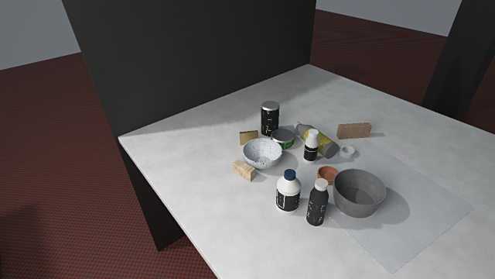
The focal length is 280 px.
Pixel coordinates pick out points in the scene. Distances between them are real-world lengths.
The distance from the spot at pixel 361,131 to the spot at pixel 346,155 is 138 millimeters.
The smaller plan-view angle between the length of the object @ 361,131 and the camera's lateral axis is 5 deg.
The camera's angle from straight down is 53 deg.
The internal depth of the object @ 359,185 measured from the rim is 62 millimeters.
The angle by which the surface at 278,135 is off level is 0 deg.
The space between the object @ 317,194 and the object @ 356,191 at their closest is 43 millimeters.
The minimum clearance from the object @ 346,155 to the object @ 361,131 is 59 millimeters.
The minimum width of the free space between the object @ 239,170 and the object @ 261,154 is 7 millimeters.
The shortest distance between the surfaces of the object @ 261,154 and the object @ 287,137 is 30 millimeters.
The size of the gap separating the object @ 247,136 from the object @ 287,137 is 45 millimeters.
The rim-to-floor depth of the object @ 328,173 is 18 millimeters.
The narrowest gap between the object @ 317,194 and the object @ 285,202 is 29 millimeters.
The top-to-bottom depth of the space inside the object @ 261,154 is 52 millimeters.
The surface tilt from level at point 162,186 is 0 deg.
